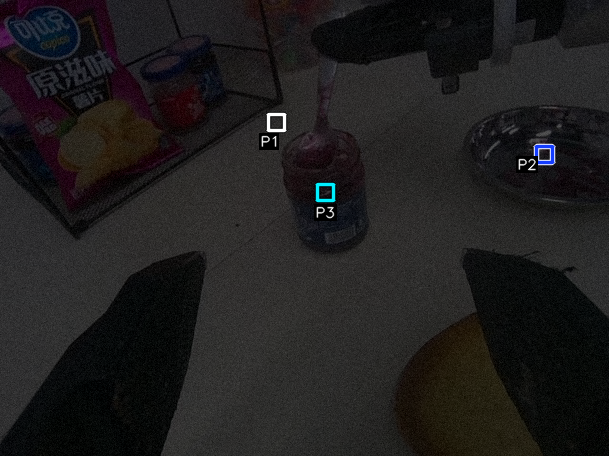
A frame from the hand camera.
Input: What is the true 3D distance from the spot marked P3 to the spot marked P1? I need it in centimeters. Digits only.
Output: 25.3
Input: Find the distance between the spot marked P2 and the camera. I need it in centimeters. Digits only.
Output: 32.8
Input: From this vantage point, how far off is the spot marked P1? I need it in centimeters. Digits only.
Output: 47.7
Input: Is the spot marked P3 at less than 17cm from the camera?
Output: no
